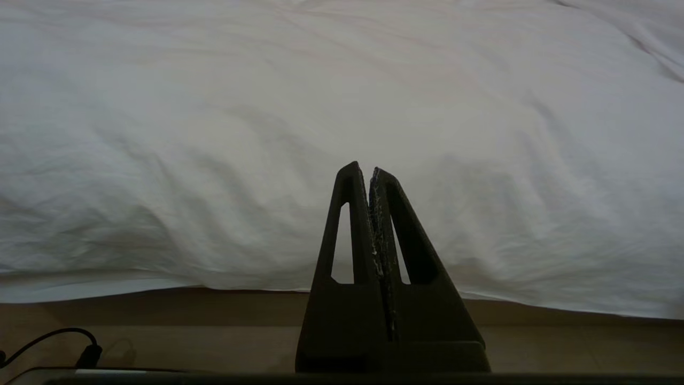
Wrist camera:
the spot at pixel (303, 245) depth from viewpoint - 359 mm.
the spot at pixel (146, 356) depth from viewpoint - 730 mm.
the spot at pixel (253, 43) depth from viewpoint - 432 mm.
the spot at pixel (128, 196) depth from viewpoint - 339 mm.
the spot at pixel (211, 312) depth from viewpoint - 797 mm.
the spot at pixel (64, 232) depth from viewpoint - 366 mm.
